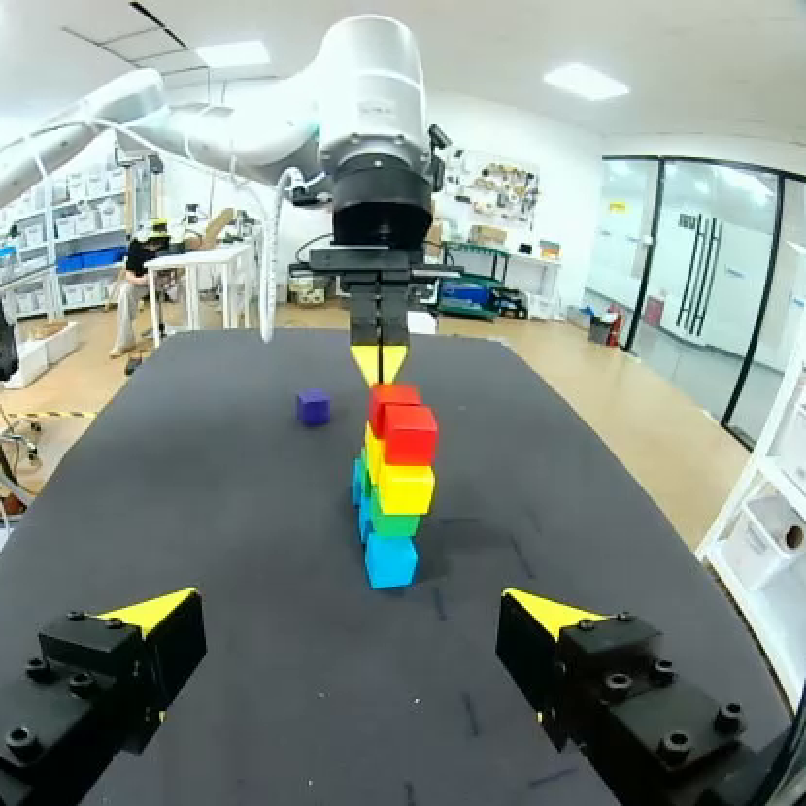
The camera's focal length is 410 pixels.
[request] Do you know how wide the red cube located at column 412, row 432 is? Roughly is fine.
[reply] 3 cm
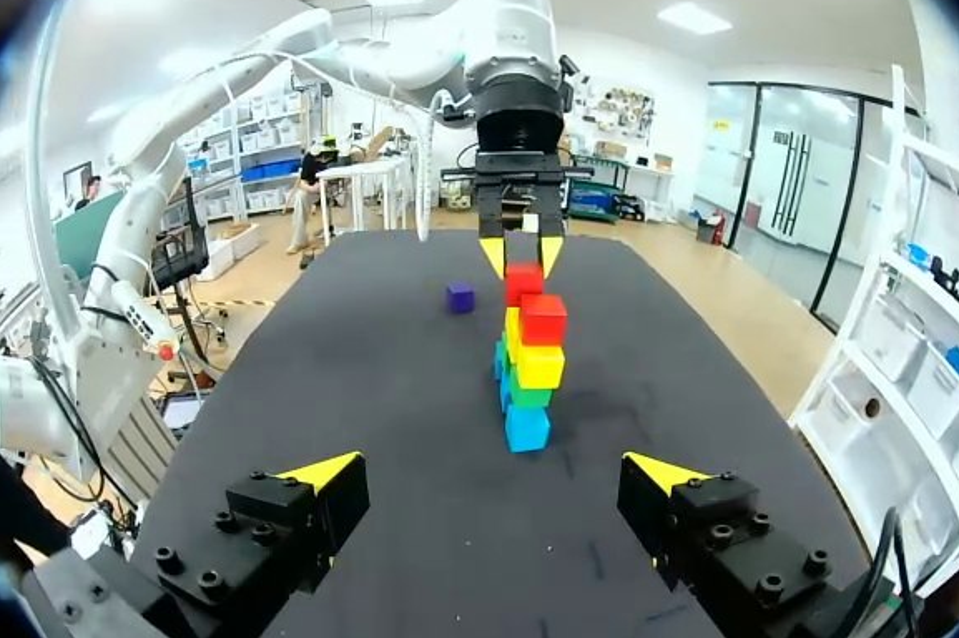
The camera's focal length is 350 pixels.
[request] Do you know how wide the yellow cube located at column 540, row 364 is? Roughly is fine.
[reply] 4 cm
